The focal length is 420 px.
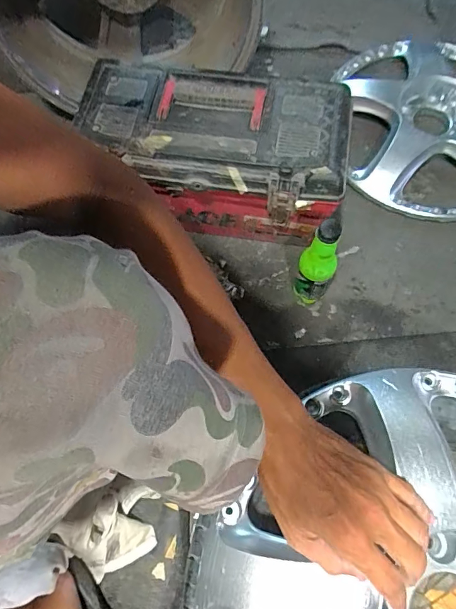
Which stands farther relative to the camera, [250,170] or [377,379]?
[250,170]

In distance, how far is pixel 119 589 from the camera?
57.8 cm

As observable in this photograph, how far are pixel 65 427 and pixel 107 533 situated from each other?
504 millimetres

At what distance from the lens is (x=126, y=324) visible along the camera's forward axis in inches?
6.44

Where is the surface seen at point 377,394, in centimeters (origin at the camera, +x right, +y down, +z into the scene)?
(15.2, 9.2, 42.5)

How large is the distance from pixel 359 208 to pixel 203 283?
55.9cm

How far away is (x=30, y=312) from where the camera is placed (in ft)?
0.489

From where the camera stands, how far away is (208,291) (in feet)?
1.052

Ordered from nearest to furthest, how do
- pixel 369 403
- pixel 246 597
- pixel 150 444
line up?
pixel 150 444
pixel 246 597
pixel 369 403

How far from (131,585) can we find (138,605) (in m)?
0.026

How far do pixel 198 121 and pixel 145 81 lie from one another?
0.119 meters

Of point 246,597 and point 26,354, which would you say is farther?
point 246,597

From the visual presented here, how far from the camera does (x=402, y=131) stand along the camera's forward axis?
0.789 metres

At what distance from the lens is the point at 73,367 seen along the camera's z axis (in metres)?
0.150

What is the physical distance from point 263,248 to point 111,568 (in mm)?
553

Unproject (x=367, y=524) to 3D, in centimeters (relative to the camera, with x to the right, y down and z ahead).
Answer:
(9.7, 15.2, 29.1)

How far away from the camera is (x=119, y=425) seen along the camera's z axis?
16.2 cm

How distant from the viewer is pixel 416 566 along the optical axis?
12.02 inches

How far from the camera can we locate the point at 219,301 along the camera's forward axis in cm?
32.3

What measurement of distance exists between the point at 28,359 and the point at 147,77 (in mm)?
640

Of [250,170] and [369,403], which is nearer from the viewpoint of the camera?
[369,403]

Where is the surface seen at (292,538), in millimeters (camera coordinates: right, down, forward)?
(49, 177, 317)

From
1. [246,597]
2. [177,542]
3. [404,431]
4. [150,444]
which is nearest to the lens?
[150,444]
